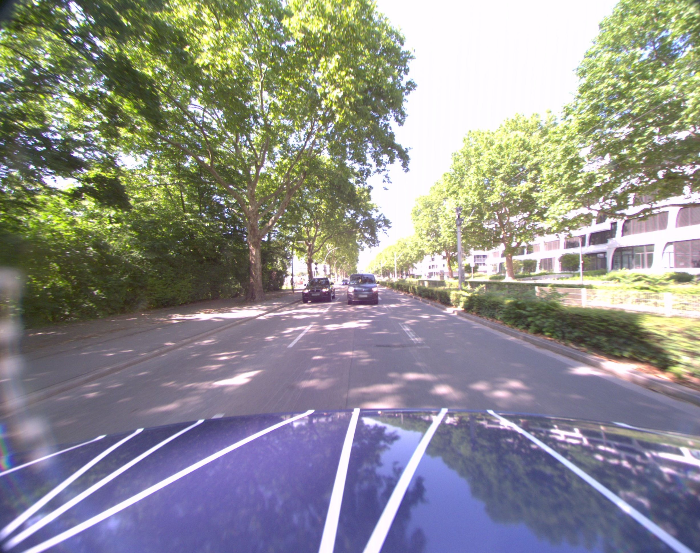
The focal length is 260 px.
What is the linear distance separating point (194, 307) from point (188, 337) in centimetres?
944

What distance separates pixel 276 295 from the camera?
26.7 m

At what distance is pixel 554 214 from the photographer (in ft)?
74.6

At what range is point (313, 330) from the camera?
8650 millimetres

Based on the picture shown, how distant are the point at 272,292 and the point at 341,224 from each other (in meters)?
14.9

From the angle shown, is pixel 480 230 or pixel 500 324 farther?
pixel 480 230

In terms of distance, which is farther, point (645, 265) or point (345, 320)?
point (645, 265)

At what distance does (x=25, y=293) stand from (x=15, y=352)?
9.75 ft

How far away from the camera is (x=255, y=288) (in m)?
18.1

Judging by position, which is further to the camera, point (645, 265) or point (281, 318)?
point (645, 265)

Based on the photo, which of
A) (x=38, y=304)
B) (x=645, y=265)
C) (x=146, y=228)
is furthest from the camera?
(x=645, y=265)

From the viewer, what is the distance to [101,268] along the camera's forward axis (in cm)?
1215

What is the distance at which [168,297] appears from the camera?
1417 centimetres

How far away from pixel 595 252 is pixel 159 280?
198 ft

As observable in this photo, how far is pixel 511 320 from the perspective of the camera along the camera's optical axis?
720 centimetres

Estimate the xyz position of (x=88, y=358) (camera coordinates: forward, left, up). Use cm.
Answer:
(599, 587, -185)

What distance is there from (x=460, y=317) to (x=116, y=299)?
14453mm

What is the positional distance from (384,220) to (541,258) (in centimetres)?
4280

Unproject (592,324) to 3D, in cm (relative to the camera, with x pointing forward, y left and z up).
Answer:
(466, -450, -89)

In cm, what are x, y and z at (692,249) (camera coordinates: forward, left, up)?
(2630, -3612, 288)

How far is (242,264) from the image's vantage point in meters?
23.5

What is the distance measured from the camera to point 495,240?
42.2 metres

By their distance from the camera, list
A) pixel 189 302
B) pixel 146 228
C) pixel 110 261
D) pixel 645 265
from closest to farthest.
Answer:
pixel 110 261
pixel 146 228
pixel 189 302
pixel 645 265
